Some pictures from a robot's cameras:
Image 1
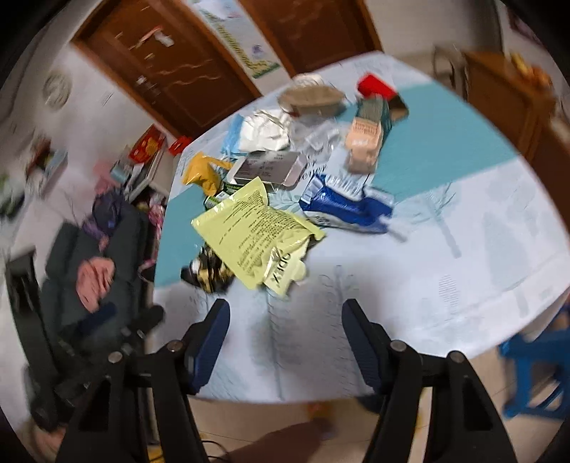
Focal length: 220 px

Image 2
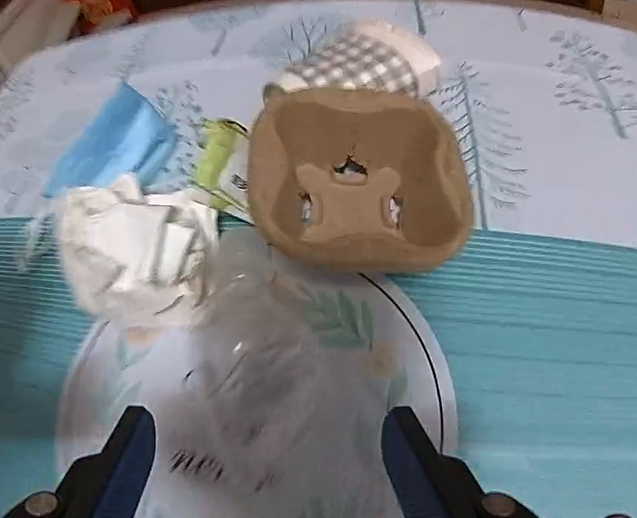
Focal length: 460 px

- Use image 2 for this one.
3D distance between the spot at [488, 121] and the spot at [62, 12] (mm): 1871
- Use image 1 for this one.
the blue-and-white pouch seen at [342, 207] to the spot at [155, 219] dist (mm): 1762
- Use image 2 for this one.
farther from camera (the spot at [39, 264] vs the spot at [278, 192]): spot at [39, 264]
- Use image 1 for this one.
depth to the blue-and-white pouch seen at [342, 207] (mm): 224
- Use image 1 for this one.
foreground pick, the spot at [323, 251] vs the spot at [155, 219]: spot at [323, 251]
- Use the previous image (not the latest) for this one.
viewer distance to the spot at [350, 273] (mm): 215
